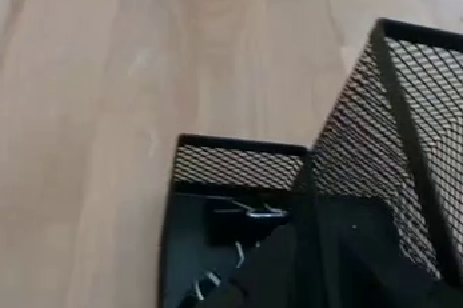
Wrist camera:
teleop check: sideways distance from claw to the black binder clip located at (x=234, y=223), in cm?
Left 2.7 centimeters
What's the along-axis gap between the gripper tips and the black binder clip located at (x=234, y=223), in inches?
~2.6 inches
